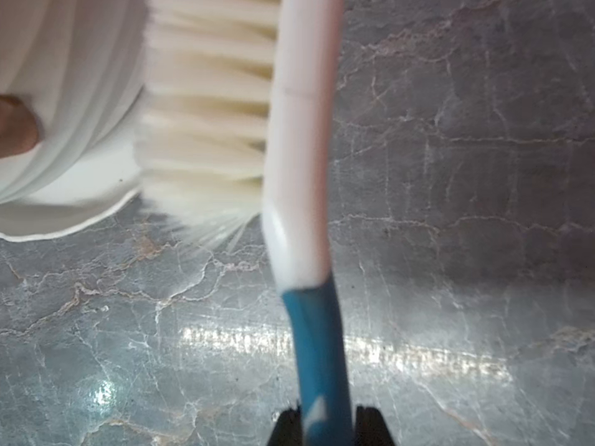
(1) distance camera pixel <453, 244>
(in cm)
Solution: Maybe 17.0 cm.
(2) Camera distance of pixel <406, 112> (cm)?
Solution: I'd estimate 17.0 cm.
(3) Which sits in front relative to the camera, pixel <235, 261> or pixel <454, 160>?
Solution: Closer: pixel <454, 160>
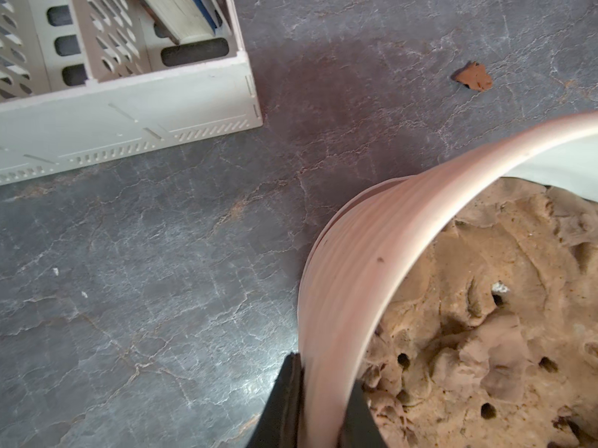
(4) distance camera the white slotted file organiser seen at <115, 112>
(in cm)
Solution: Maybe 16.3 cm.
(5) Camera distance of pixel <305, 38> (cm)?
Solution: I'd estimate 23.6 cm.
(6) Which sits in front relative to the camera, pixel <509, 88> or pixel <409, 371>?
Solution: Closer: pixel <409, 371>
